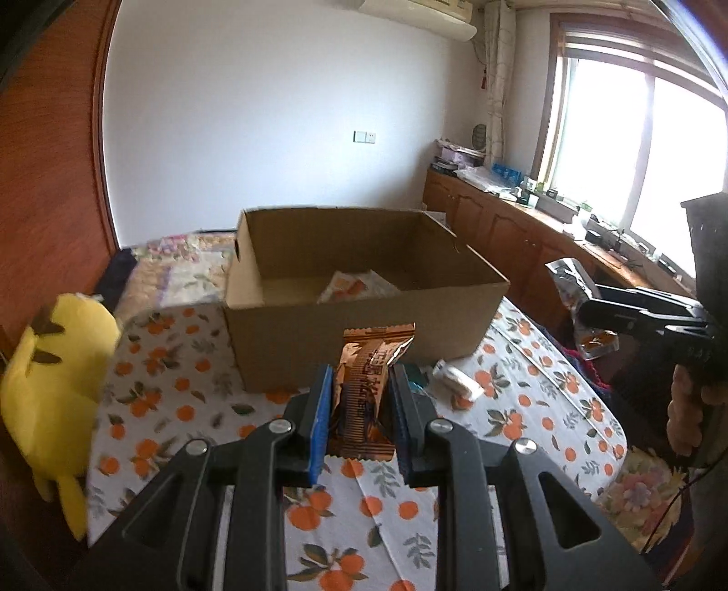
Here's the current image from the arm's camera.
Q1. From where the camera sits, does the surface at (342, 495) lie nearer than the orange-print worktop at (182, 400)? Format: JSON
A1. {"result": true}

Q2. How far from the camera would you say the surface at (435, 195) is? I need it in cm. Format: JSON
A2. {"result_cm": 208}

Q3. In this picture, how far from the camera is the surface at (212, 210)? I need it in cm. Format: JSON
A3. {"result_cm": 173}

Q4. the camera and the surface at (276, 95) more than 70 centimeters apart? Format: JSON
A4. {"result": true}

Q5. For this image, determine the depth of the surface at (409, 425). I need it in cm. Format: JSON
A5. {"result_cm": 8}

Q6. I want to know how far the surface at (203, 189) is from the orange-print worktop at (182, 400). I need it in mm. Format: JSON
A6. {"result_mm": 1863}

